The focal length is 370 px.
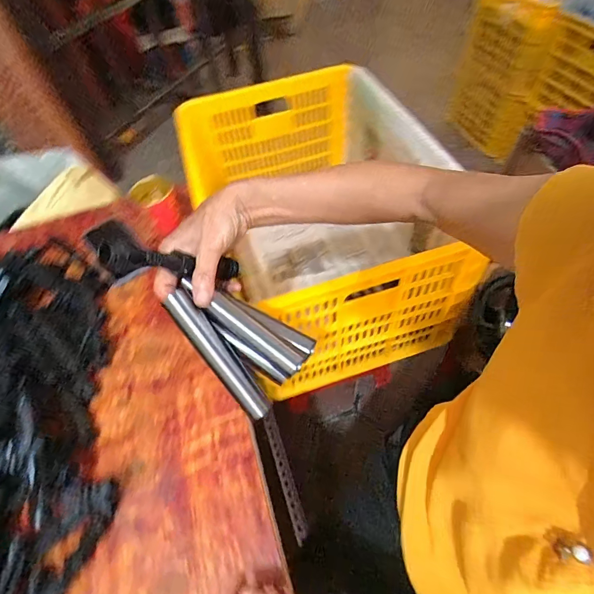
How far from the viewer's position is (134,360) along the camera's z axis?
545 mm

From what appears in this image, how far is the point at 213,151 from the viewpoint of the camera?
90.7 centimetres

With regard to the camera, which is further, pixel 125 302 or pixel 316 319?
pixel 125 302

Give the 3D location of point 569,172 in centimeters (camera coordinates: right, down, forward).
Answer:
(19.2, -8.8, 25.9)

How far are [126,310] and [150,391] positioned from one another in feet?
0.489

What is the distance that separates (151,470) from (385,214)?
41.6cm

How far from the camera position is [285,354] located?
0.340m

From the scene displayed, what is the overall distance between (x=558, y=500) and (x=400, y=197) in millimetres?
284

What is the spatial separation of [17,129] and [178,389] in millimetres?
1409

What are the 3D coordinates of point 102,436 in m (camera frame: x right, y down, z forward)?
(-0.254, 0.182, 0.480)

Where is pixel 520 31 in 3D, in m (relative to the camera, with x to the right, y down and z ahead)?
(0.841, -0.998, 1.383)

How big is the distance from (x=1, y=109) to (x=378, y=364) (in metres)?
1.555

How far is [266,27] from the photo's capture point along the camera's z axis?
2173 millimetres

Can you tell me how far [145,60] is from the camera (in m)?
2.222

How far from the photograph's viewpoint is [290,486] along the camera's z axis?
0.931m

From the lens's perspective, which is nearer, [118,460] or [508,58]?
[118,460]

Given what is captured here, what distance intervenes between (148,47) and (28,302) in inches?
89.53

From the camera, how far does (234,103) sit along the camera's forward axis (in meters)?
0.829

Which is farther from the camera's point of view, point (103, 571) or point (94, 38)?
point (94, 38)

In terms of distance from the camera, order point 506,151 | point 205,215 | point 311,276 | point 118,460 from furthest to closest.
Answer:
point 506,151 > point 311,276 > point 118,460 > point 205,215

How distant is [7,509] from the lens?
0.395 metres

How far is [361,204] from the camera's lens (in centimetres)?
38.8

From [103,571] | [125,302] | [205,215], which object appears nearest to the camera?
[205,215]
